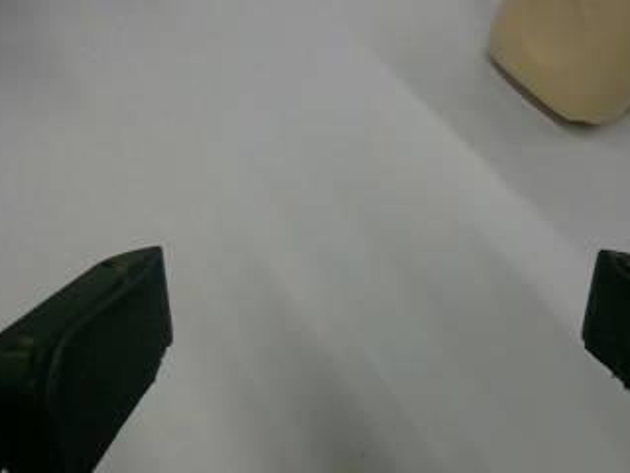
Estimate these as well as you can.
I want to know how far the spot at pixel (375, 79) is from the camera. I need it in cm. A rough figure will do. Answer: 23 cm.
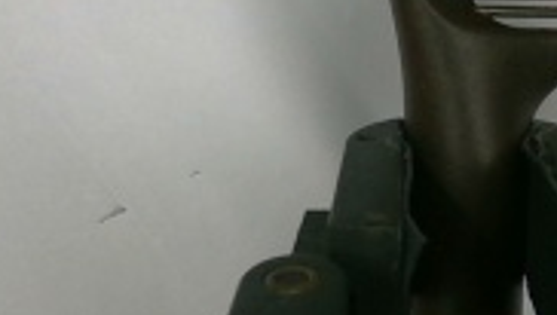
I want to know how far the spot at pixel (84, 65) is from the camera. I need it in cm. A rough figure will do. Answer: 15 cm.
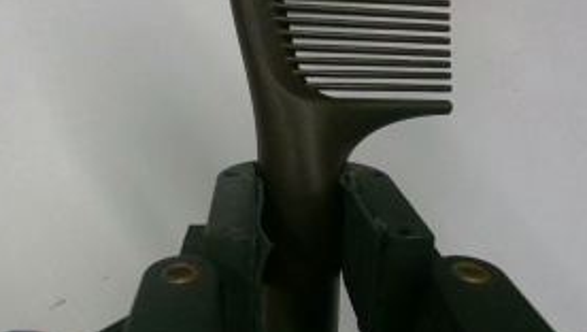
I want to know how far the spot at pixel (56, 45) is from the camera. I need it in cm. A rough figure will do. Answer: 19 cm.
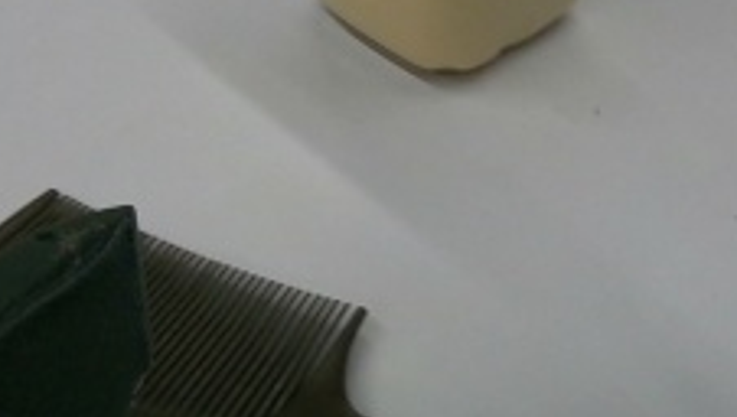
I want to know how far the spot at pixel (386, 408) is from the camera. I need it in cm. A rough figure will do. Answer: 17 cm.
